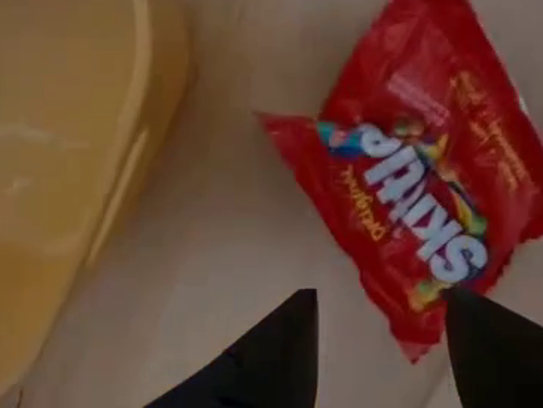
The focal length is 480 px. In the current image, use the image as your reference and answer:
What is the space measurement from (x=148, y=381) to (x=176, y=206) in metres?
0.061

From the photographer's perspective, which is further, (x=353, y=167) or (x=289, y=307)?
(x=353, y=167)

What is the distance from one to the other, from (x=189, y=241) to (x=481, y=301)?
0.285ft

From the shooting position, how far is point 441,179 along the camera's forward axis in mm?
114

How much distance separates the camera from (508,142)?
0.368ft

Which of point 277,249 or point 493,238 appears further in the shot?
point 277,249

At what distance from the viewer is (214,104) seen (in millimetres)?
137

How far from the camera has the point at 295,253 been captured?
145mm

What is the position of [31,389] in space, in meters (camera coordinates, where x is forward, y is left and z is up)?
(0.165, 0.078, -0.061)

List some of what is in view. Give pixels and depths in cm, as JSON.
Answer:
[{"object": "lone red packet", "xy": [430, 224], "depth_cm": 11.5}]

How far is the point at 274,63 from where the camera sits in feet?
0.434

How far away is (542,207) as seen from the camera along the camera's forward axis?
11.4cm

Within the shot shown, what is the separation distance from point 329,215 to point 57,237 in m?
0.083

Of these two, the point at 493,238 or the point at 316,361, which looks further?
the point at 493,238

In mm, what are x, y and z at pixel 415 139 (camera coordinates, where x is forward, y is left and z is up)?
(113, -35, 16)

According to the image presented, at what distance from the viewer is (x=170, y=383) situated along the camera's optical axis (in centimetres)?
15.9

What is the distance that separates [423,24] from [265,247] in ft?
0.245

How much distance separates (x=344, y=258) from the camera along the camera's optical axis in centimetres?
14.3
